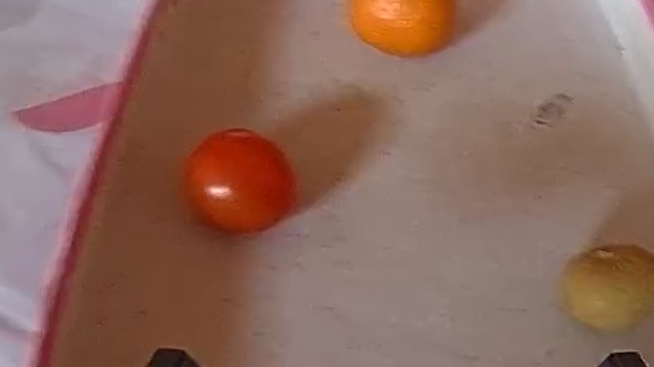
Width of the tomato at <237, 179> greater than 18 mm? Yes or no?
yes

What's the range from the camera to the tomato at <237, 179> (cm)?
19.2 cm

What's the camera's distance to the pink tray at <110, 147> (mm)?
191 mm

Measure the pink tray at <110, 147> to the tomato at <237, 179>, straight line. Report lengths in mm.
37 mm

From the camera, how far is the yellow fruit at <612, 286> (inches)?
7.5 in

